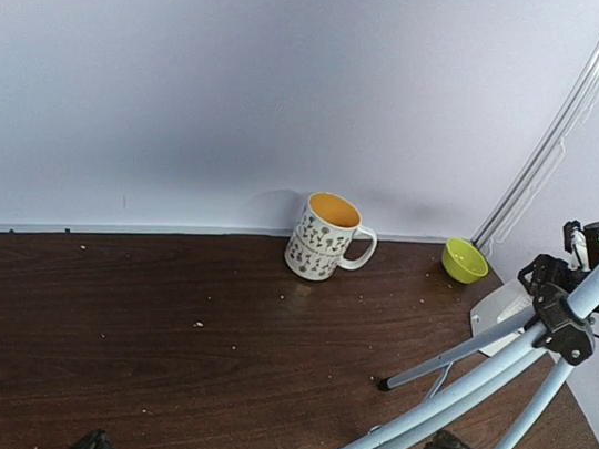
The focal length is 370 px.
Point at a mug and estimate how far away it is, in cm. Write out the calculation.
Position in the image: (330, 236)
Edges: (316, 280), (351, 204)
Span in pixels = sqrt((351 - 316)**2 + (280 - 204)**2) = 84 px
Real span ~ 13.2 cm
Distance from the camera = focal length * real span / span in pixels = 370 * 13.2 / 84 = 58.1 cm
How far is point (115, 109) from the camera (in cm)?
44.5
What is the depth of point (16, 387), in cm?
34.4
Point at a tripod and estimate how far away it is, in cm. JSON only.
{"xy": [557, 324], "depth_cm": 18.2}
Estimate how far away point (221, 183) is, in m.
0.586
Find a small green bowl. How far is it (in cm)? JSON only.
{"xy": [465, 264], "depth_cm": 75.9}
